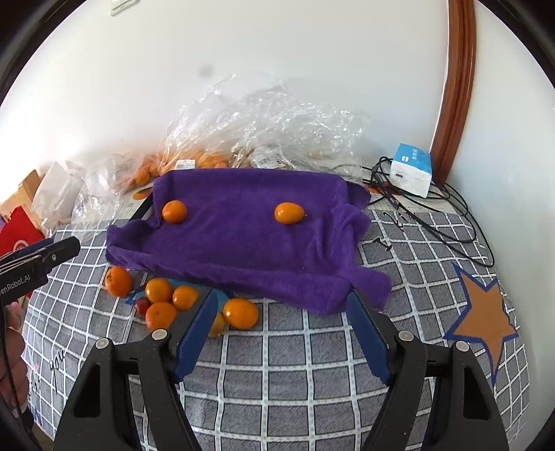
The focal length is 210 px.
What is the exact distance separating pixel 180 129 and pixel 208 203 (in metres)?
0.21

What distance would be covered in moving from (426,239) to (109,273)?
472mm

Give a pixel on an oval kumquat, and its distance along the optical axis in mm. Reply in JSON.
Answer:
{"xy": [290, 212], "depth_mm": 293}

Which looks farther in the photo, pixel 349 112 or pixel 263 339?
pixel 349 112

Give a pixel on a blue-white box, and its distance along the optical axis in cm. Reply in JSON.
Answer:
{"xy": [411, 170], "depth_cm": 34.7}

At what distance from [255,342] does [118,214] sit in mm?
365

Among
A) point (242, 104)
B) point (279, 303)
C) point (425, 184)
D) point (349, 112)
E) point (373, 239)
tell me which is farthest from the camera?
point (242, 104)

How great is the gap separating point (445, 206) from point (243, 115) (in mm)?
477

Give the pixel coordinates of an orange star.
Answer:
[480,309]

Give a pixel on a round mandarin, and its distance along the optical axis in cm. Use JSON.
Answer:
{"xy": [173, 211], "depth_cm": 29.9}

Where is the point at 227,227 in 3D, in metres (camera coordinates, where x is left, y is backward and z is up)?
(0.080, -0.306, 0.012)

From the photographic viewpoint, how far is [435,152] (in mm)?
443

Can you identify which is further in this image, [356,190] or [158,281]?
[356,190]

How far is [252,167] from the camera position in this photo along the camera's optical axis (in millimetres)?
384

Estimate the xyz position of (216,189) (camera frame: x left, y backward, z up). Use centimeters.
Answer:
(11.8, -36.9, 8.5)

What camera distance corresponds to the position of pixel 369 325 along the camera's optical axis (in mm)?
73

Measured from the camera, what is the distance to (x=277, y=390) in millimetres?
163

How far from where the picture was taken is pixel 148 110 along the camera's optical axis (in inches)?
15.19

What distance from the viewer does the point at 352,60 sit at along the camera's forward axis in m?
0.33

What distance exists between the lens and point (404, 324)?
0.643ft

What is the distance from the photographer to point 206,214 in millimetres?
325

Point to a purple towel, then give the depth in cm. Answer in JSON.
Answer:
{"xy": [242, 229], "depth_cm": 30.3}
